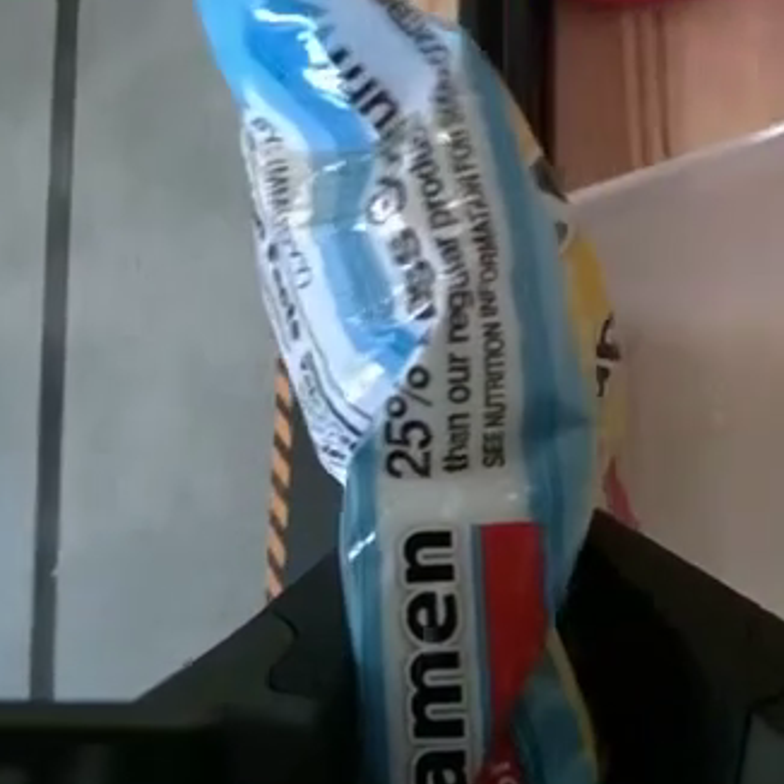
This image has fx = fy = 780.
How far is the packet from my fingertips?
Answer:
0.052 meters
